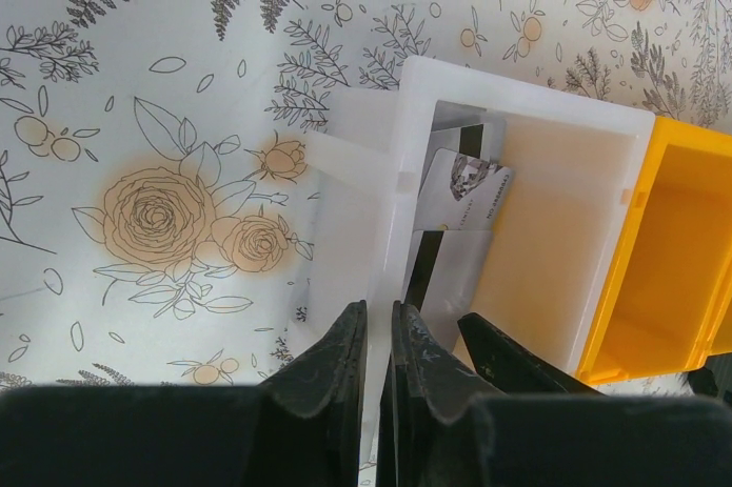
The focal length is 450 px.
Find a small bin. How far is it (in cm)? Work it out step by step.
Pixel: (699, 194)
Edges: (643, 376), (720, 134)
Size in pixels = sqrt((720 - 643)^2 + (376 - 134)^2) = 254 px
Physical size: about 13.8 cm
Distance = focal length * physical size / size in pixels = 450 * 13.8 / 254 = 24.4 cm
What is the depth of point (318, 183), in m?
0.205
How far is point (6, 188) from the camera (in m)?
0.151
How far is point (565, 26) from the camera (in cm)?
24.4
